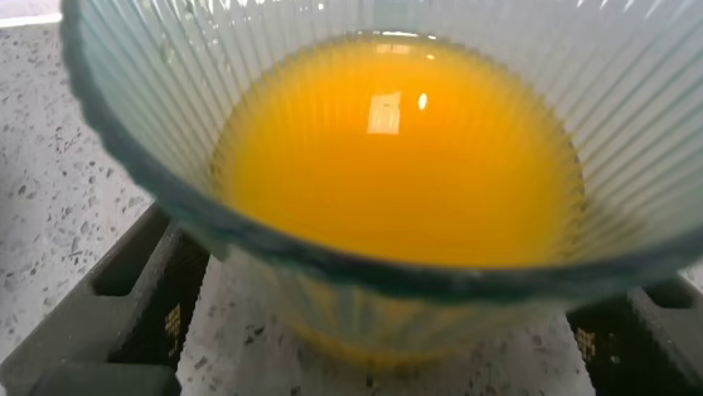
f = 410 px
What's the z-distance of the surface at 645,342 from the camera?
3.0 inches
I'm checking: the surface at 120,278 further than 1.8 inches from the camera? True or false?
True
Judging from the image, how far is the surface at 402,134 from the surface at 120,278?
4.0 inches
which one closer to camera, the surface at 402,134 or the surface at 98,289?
The surface at 98,289
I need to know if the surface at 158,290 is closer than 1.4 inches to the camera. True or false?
False
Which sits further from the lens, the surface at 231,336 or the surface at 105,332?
The surface at 231,336
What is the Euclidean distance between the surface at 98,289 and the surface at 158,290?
0.4 inches
